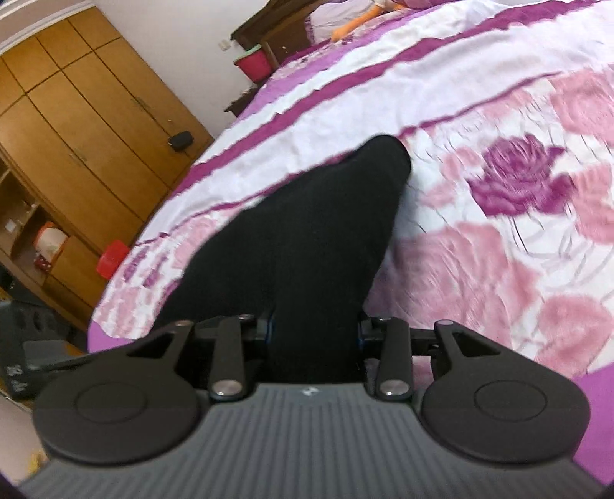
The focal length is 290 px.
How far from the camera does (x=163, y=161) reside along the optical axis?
218.5 cm

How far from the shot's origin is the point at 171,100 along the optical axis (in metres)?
2.326

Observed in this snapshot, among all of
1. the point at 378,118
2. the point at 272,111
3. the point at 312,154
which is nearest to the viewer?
the point at 378,118

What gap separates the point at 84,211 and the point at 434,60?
7.096 ft

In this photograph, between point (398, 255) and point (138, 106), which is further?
point (138, 106)

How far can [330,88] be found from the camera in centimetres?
57.9

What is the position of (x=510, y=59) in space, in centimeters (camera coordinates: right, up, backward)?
(24.5, 21.9, -23.5)

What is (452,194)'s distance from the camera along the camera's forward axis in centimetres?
20.2

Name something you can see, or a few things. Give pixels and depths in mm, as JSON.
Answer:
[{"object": "rose-print bedspread", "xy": [517, 184], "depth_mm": 166}]

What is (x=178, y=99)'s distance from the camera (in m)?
2.386

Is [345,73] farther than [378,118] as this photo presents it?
Yes

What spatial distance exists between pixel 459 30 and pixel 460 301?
600mm

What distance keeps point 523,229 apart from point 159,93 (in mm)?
2952

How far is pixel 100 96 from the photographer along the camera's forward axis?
5.548 ft

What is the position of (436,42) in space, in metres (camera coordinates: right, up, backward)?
(0.245, 0.381, -0.422)

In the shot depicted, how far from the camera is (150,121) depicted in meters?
2.111

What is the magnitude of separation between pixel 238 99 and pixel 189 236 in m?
1.775

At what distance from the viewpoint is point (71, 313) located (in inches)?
63.71
